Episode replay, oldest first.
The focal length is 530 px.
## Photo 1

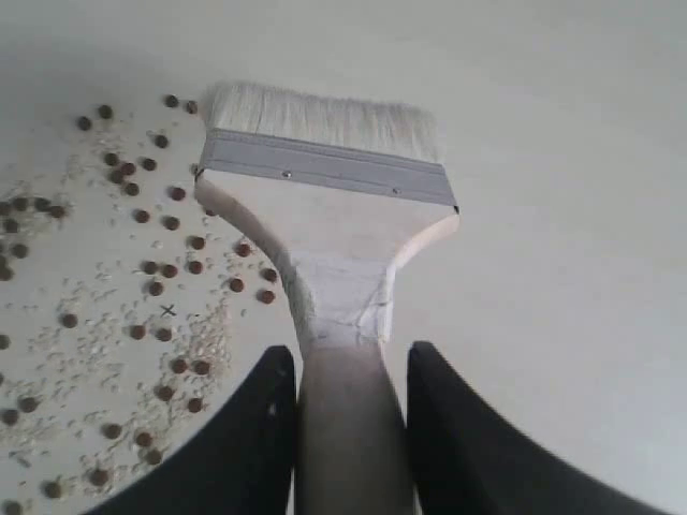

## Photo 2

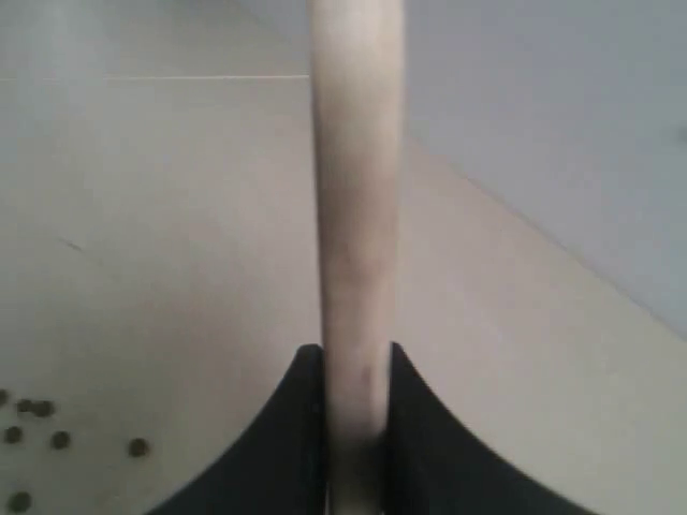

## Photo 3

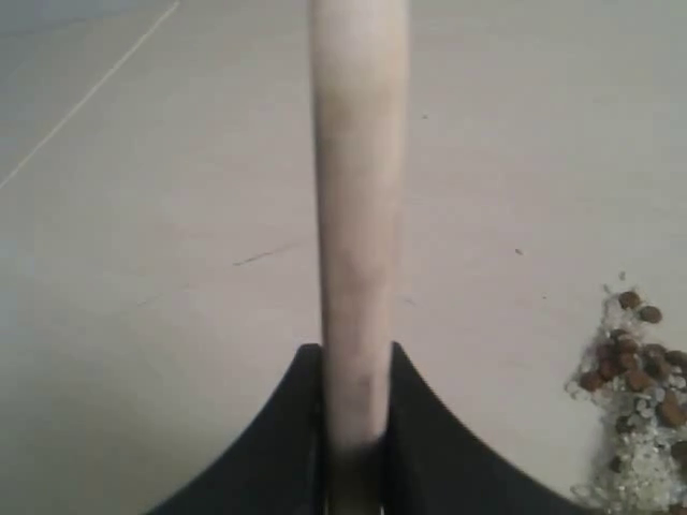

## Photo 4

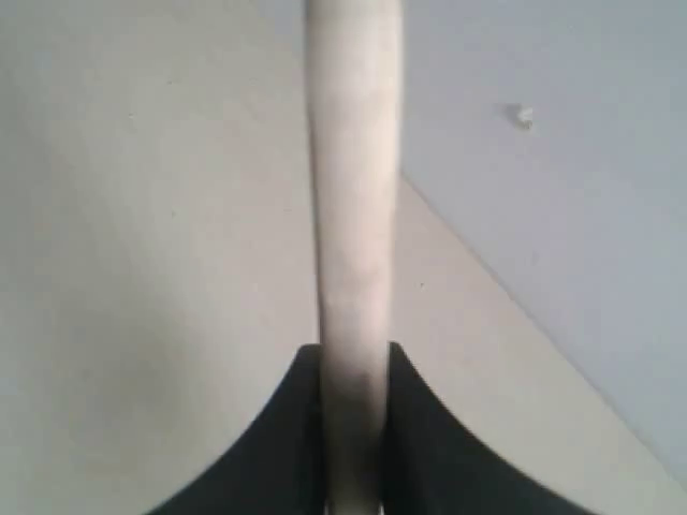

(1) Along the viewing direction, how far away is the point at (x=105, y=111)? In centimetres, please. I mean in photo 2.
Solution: Depth: 56.0 cm.
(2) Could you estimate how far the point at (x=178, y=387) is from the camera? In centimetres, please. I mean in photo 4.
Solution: The camera is 32.2 cm from the point at (x=178, y=387).
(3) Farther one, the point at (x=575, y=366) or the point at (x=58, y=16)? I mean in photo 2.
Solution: the point at (x=58, y=16)
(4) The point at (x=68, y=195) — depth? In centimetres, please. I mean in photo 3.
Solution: The depth is 45.7 cm.
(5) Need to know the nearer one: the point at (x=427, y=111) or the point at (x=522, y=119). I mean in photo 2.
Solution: The point at (x=522, y=119) is nearer.
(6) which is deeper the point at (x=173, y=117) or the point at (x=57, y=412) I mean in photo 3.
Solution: That's the point at (x=173, y=117).
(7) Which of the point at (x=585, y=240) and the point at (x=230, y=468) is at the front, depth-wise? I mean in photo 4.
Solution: The point at (x=230, y=468), I think.
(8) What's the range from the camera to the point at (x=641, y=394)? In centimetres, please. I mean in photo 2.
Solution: The camera is 31.3 cm from the point at (x=641, y=394).
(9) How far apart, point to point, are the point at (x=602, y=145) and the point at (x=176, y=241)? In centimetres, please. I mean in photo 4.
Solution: I get 31.1 cm.
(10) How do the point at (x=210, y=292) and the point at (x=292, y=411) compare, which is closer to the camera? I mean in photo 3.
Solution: That's the point at (x=292, y=411).
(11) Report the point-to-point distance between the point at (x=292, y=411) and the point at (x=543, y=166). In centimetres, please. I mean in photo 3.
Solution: 24.6 cm
